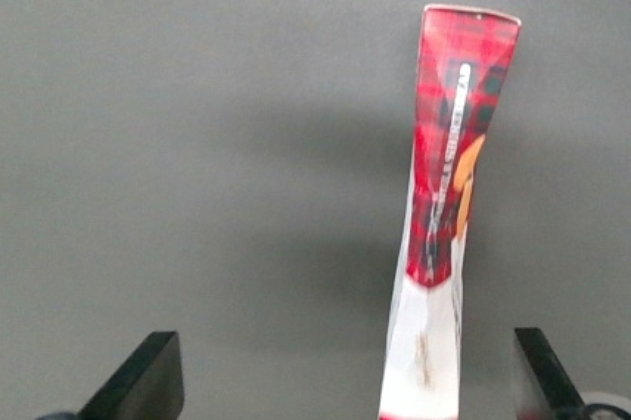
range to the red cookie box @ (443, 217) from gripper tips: 4 in
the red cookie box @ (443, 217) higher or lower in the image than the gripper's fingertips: higher
